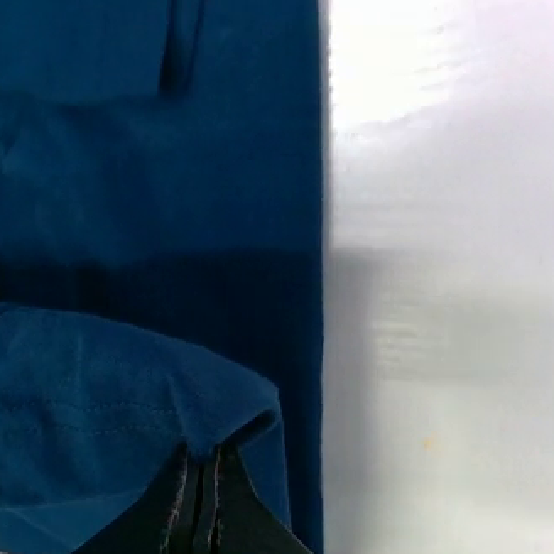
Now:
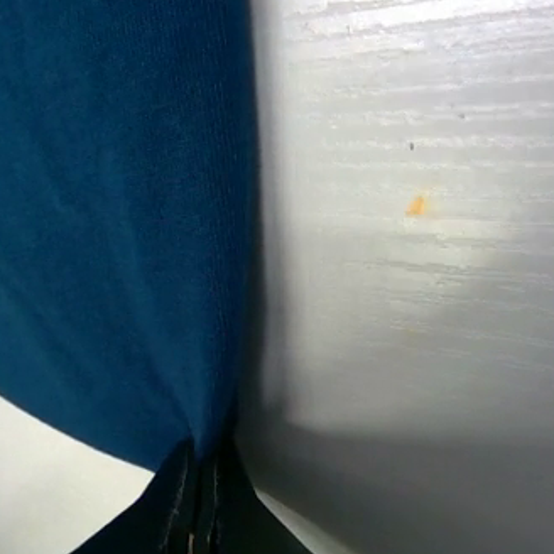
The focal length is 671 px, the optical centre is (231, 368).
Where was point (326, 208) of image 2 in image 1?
[381, 443]
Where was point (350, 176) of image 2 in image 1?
[395, 432]
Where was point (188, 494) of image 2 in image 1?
on the gripper
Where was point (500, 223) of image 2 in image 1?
[462, 453]
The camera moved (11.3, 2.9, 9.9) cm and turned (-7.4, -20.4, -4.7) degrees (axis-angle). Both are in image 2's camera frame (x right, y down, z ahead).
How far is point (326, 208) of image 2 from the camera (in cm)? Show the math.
Same point in image 1: (381, 443)
Lens distortion: small
With the camera's turn undone = (381, 443) rotated by (7.4, 20.4, 4.7) degrees = (660, 385)
Shift in x = 660 - 326 = 334 px
Pixels from centre = 660 - 231 = 429 px
Depth = (focal length * move right - pixels from centre * move ahead) / shift = (671 * 11.3 - 429 * 9.9) / 334 = (7582.3 - 4247.1) / 334 = 3335.2 / 334 = 10.0 cm
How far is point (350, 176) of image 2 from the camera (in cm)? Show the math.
Same point in image 1: (395, 432)
Lens distortion: small
With the camera's turn undone = (395, 432) rotated by (7.4, 20.4, 4.7) degrees = (680, 374)
Shift in x = 680 - 350 = 330 px
Pixels from centre = 680 - 231 = 449 px
Depth = (focal length * move right - pixels from centre * move ahead) / shift = (671 * 11.3 - 449 * 9.9) / 330 = (7582.3 - 4445.1) / 330 = 3137.2 / 330 = 9.5 cm
